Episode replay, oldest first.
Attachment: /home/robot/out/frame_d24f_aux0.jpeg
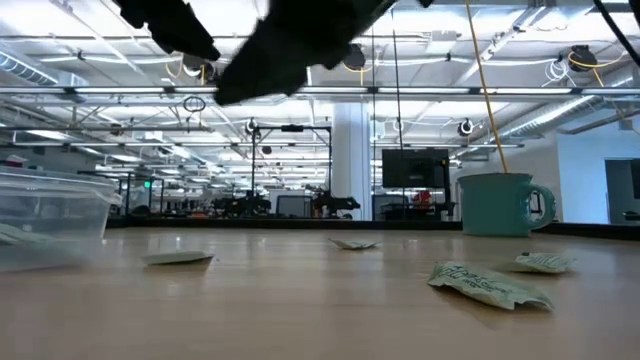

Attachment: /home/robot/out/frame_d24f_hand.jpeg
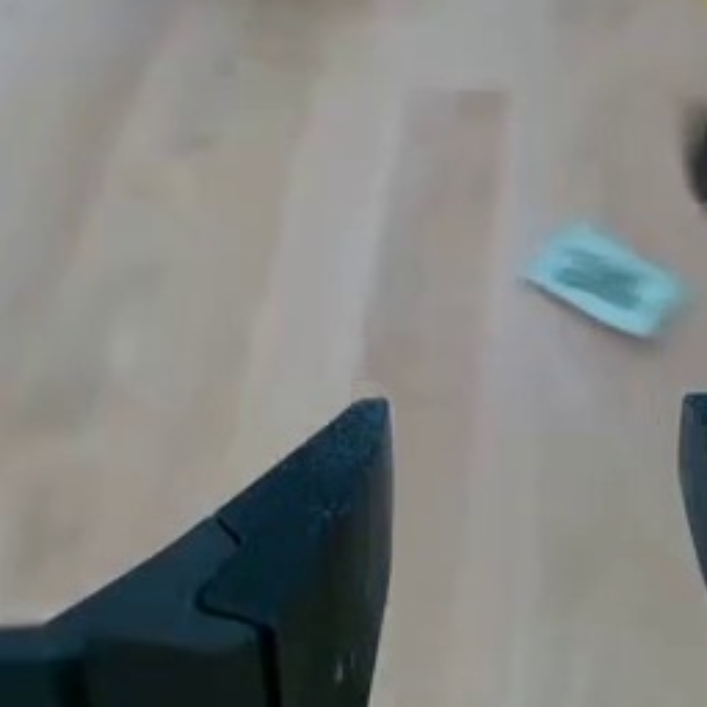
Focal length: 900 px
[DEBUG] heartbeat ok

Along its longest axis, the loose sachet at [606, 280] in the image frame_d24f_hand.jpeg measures 5.9 centimeters.
